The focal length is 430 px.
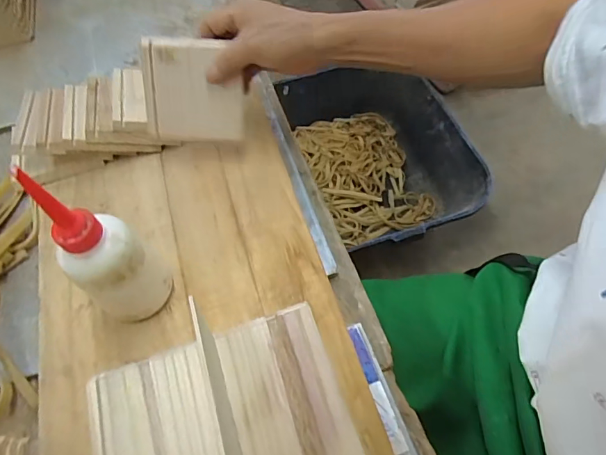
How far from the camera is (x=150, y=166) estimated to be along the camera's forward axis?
45.8cm

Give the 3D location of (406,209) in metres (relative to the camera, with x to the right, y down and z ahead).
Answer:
(0.286, -0.051, 1.186)

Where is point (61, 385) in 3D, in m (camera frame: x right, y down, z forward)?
(-0.197, 0.129, 0.350)

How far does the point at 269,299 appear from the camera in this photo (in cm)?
37.5

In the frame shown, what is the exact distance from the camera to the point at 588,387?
222 mm

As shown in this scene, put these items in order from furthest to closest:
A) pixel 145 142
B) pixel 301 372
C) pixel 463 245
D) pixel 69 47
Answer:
pixel 463 245 > pixel 69 47 > pixel 145 142 > pixel 301 372

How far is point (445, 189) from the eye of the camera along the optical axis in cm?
116.7

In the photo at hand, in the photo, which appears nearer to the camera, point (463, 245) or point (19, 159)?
point (19, 159)

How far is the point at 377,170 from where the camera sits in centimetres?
123.6

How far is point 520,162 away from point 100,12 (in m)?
1.121

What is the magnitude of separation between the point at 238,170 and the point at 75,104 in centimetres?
18.8

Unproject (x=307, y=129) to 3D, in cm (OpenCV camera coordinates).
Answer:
(1.4, -29.7, 129.2)

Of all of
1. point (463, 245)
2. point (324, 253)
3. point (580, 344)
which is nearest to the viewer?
point (580, 344)

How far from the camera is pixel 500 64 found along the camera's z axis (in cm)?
36.0

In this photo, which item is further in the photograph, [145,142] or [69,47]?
[69,47]

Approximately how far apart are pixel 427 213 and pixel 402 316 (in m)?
0.780

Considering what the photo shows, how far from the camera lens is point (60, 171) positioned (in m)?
0.460

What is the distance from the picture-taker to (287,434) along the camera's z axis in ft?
1.027

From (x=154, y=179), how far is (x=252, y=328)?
0.659 ft

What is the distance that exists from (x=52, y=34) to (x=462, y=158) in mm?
928

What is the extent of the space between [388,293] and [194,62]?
305 mm

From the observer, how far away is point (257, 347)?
34.6cm

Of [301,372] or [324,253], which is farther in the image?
[324,253]
